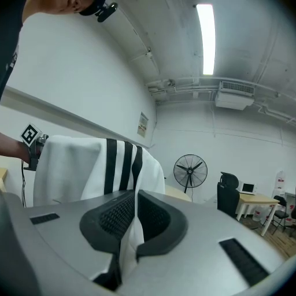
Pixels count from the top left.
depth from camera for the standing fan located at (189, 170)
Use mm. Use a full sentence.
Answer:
The camera sees the standing fan located at (189, 170) at a depth of 1934 millimetres.
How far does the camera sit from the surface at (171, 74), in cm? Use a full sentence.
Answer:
Relative to the camera, the surface at (171, 74) sits at a depth of 186.5 centimetres.
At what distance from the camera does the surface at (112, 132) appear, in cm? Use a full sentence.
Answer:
The camera sees the surface at (112, 132) at a depth of 137.2 centimetres.
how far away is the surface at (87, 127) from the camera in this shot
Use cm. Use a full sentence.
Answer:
The surface at (87, 127) has a depth from the camera of 108.5 centimetres.
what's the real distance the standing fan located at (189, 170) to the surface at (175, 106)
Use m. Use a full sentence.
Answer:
The surface at (175, 106) lies at a distance from the standing fan located at (189, 170) of about 2.033 metres.
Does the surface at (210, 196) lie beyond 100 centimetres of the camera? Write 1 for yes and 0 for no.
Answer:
1
